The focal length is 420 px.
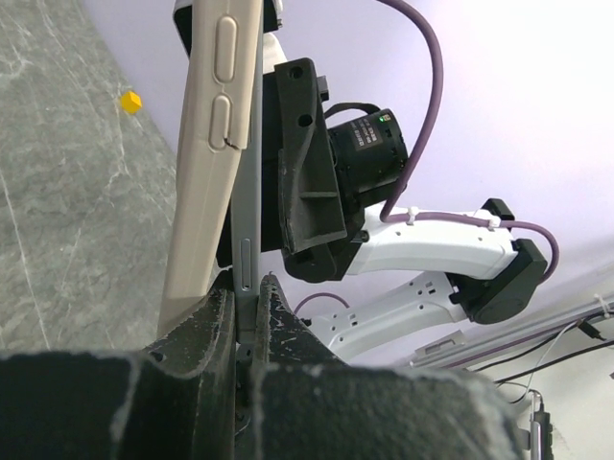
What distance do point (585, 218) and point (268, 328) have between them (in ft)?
2.935

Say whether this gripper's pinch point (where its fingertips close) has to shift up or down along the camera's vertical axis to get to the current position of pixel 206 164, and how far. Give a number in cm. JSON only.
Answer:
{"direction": "up", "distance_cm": 3.5}

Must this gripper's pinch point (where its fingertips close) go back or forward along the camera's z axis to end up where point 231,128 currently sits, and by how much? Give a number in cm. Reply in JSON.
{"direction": "back", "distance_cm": 4.7}

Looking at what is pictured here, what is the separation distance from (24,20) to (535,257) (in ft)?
2.446

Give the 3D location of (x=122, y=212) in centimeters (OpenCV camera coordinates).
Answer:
(-26.4, -2.5, 57.0)

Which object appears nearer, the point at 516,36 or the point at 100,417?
the point at 100,417

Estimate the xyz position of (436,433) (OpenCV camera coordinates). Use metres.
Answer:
(0.010, 0.015, 0.032)

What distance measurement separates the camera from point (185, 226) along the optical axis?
108 millimetres

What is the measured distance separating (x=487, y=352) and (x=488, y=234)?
1.523 feet

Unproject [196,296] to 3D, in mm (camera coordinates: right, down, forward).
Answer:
(-31, 19, 115)

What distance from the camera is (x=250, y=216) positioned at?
0.116 meters

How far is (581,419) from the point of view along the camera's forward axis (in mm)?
1025

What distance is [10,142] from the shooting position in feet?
1.468

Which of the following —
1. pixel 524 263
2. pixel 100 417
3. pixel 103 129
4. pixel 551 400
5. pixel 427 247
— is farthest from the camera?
pixel 551 400

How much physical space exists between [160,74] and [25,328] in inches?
23.10

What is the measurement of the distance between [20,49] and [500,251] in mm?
664

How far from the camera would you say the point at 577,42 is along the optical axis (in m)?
0.718

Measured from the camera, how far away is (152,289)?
549mm

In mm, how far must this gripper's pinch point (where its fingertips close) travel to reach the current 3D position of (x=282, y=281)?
741

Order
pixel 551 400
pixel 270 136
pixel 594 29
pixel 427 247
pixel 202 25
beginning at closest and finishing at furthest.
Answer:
pixel 202 25
pixel 270 136
pixel 427 247
pixel 594 29
pixel 551 400

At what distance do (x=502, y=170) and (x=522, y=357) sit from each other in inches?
14.15

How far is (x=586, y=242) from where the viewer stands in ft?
2.721

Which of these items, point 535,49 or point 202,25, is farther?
point 535,49

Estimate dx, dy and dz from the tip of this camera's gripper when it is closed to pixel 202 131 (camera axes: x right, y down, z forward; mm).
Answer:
(-6, -42, -49)

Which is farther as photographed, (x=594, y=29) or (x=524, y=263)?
(x=594, y=29)

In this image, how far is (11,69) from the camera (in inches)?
19.77

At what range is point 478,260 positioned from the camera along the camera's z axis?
451mm
